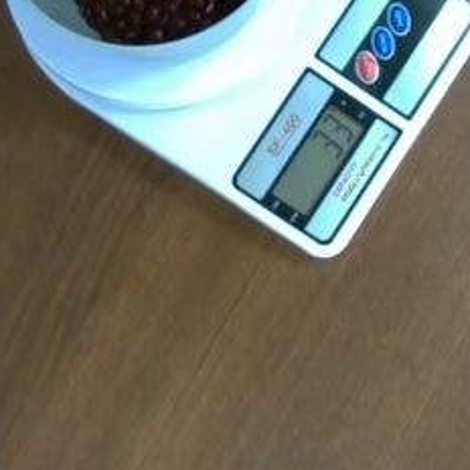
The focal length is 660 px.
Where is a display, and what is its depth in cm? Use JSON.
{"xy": [331, 142], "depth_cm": 31.6}
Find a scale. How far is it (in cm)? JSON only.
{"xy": [286, 116], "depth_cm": 31.4}
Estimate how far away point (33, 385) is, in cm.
32.4
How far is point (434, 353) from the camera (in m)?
0.322
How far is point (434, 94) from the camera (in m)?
0.321
